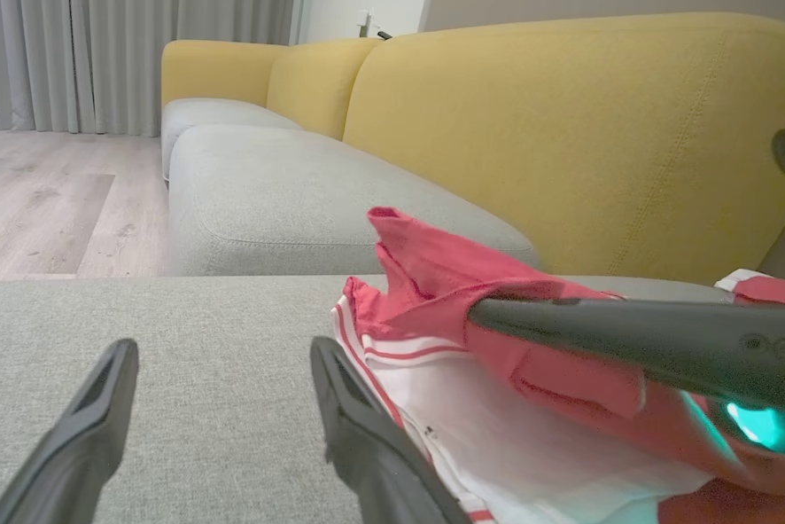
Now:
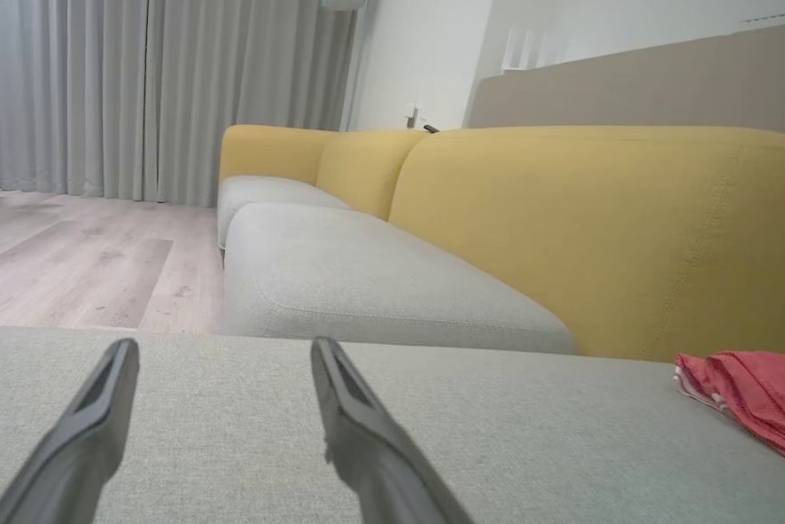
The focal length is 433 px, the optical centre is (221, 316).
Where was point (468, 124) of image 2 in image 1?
[424, 28]
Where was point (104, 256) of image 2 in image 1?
[38, 196]
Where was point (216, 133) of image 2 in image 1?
[155, 53]
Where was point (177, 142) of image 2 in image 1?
[112, 63]
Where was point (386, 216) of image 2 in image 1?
[340, 135]
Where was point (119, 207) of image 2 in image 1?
[53, 141]
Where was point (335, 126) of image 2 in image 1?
[284, 39]
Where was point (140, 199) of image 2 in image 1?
[77, 130]
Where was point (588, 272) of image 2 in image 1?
[555, 183]
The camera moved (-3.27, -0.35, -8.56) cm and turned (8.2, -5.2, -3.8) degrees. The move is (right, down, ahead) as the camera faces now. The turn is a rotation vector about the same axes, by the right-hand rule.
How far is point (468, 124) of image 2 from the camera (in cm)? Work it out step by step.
In image 1: (424, 28)
Lens distortion: small
Corrected for the turn = (424, 28) rotated by (-8.2, 5.2, 3.8) degrees = (472, 113)
Shift in y = 113 − 124 = -11 px
Pixels from centre = 113 − 316 = -203 px
Depth = (focal length × move down − pixels from centre × move ahead) / shift = (433 × (-0.35) − (-203) × (-8.56)) / (-11) = (-151.55 − 1737.68) / (-11) = -1889.23 / (-11) = 171.7 cm
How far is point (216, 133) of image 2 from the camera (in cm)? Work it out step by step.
In image 1: (155, 53)
Lens distortion: small
Corrected for the turn = (155, 53) rotated by (-8.2, 5.2, 3.8) degrees = (212, 131)
Shift in x = 212 − 216 = -4 px, too small to triangulate
Estimated depth ≈ 351.1 cm
